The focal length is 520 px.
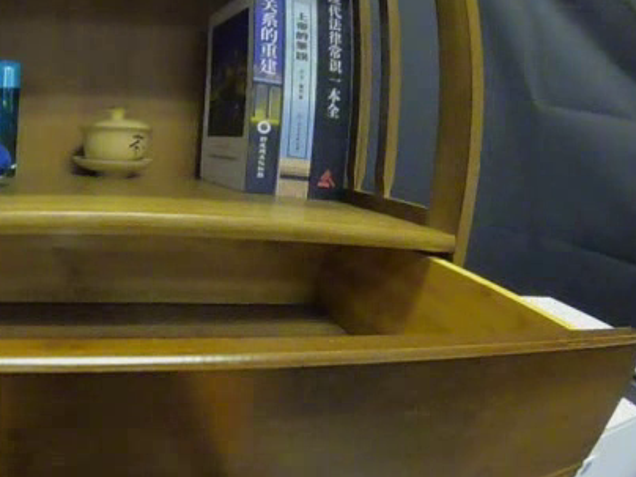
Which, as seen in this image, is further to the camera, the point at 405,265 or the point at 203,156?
the point at 203,156

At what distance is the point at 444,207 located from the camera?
46.6 cm

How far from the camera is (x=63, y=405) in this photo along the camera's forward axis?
0.370ft

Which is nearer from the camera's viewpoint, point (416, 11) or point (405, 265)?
point (405, 265)

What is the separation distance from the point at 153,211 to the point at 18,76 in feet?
1.22

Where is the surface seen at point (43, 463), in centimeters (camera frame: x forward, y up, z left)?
(11.3, -7.1, 7.2)

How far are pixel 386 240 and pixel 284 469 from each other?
27.7cm

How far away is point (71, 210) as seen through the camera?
0.30 meters

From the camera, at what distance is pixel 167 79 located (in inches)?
26.88

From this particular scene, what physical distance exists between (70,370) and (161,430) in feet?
0.11

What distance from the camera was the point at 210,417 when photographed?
133 mm

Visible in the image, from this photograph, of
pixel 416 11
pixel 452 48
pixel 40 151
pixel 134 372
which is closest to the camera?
pixel 134 372

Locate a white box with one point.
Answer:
(606, 441)

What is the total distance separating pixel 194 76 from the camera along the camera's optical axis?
0.70 meters

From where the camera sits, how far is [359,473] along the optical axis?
0.17 meters

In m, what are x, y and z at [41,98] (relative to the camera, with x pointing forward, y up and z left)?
(0.606, 0.234, 0.346)

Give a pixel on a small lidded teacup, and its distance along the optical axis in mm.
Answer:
(117, 142), 598 mm

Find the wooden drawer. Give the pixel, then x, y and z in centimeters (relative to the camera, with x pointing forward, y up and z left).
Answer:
[71, 433], at (11.5, -5.9, 6.3)

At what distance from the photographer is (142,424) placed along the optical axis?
12.4cm

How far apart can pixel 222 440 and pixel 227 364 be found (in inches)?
1.12

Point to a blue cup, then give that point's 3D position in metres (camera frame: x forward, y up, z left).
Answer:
(2, 96), at (0.510, 0.212, 0.346)
